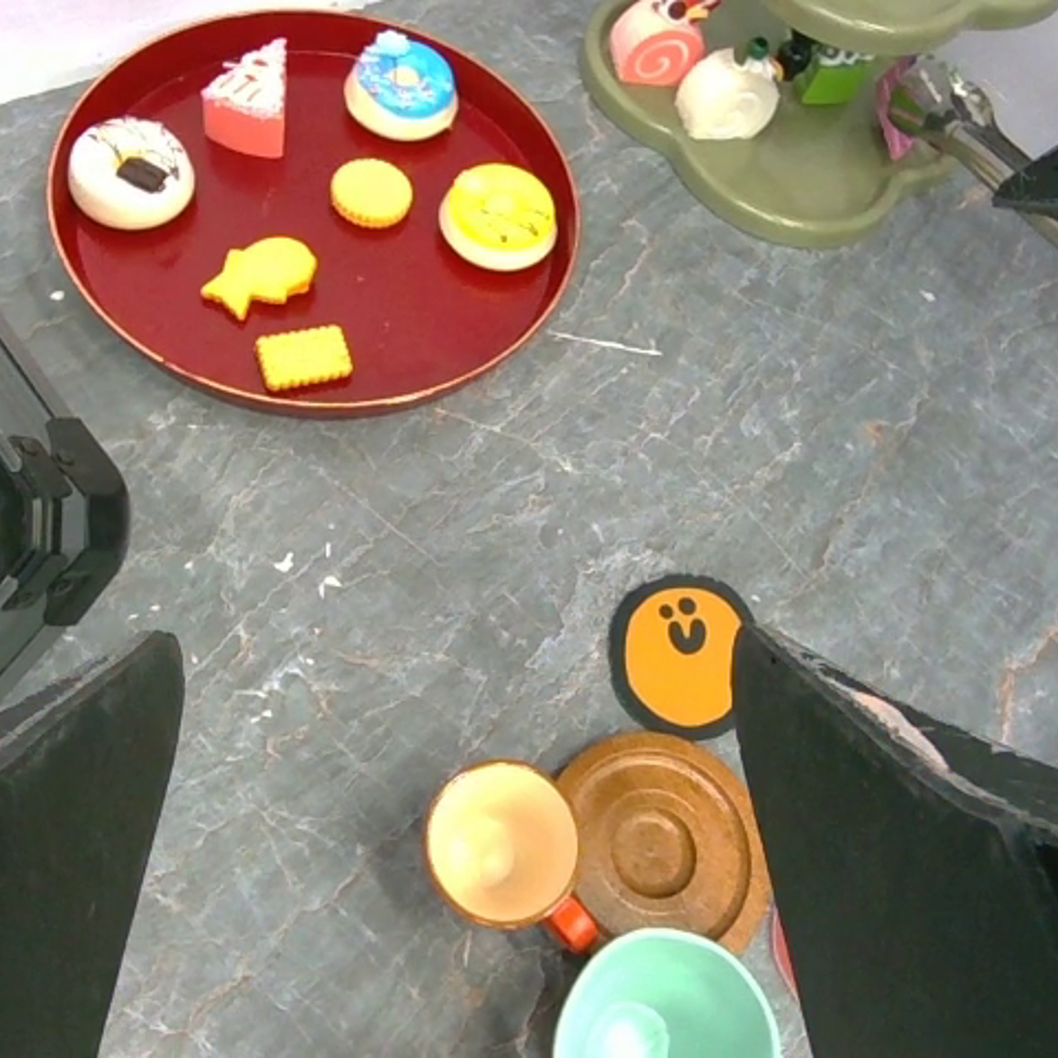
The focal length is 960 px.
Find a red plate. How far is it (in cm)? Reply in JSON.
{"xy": [433, 314], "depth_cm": 54.6}
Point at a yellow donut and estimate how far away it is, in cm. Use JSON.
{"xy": [499, 221], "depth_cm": 54.5}
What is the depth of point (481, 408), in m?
0.53
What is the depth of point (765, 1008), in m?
0.36
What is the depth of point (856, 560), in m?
0.52
